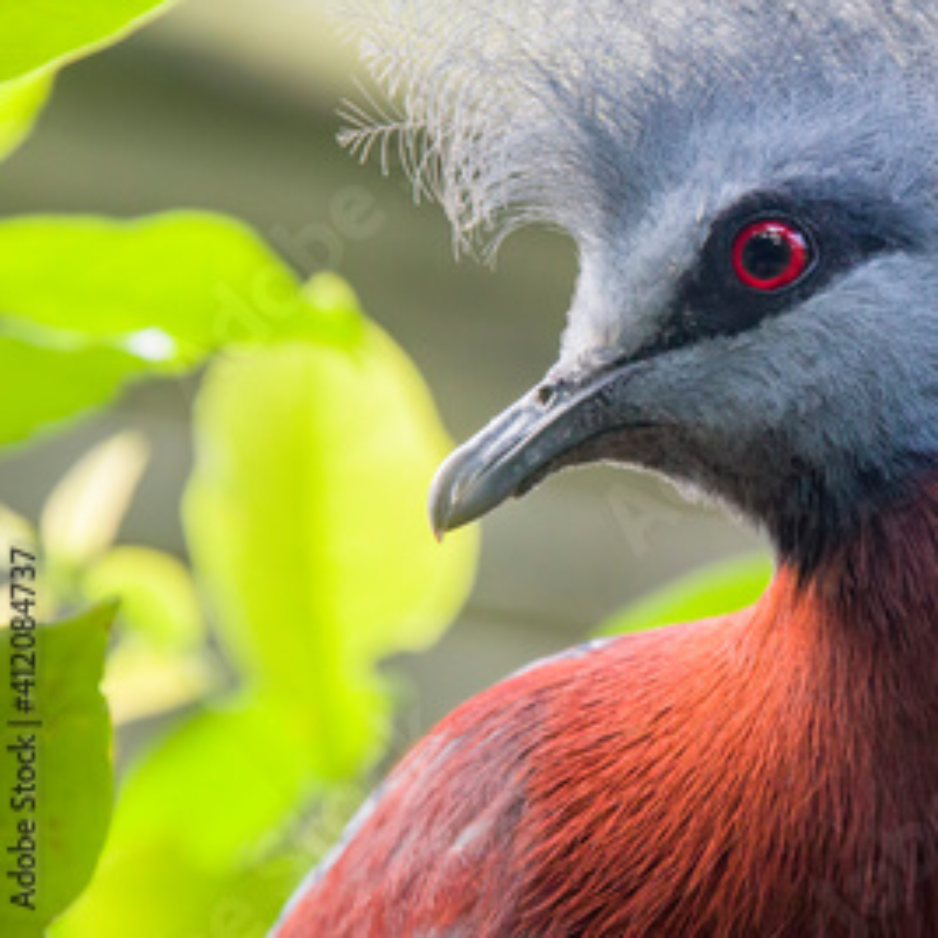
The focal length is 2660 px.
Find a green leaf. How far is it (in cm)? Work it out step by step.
Location: (323, 526)
Endpoints: (309, 288), (341, 775)
Size in the image = √((341 - 309)² + (775 - 288)²) = 488 px
Actual size ≈ 9.0 cm
Distance = focal length × actual size / size in the image = 2660 × 9.0 / 488 = 49.1 cm
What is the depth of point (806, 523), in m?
0.465
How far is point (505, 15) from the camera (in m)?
0.479
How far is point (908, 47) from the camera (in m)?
0.457
